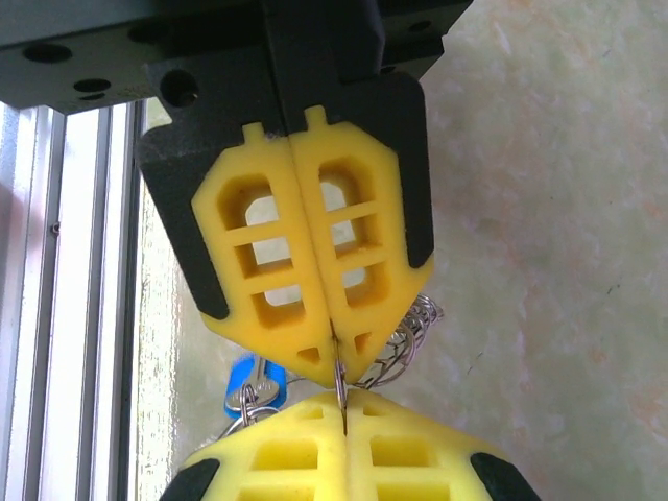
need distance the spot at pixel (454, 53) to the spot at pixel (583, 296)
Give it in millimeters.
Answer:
Looks like 207 mm.
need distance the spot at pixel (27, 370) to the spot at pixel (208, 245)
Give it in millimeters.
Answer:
Looks like 254 mm.
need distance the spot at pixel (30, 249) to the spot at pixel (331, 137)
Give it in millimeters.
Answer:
Looks like 274 mm.
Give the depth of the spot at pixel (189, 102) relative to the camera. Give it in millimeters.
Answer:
It's about 75 mm away.
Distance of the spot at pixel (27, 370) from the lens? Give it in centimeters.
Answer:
25.1 cm.
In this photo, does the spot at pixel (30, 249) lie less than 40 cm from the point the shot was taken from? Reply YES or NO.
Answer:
YES
